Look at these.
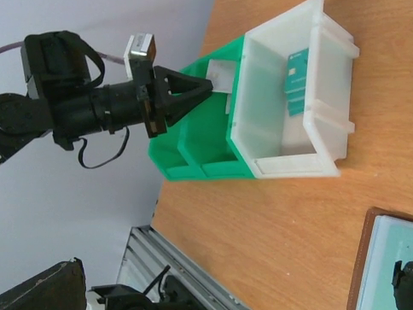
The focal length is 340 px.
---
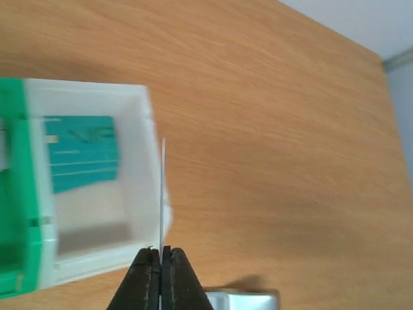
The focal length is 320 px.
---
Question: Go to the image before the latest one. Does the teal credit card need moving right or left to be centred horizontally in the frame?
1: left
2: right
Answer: 1

